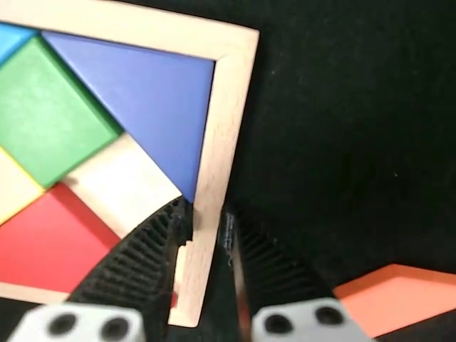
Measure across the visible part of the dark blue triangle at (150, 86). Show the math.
Physical span ≈ 3.1 cm
Edge pixels: (115, 118), (186, 55)
Span in the image = √((186 - 115)² + (118 - 55)²) = 95 px
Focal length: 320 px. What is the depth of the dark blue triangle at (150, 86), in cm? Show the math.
Depth = focal length × physical span / span in the image = 320 × 3.1 / 95 = 10.4 cm
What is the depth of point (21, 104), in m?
0.102
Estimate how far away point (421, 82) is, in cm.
9.4
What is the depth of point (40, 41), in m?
0.094
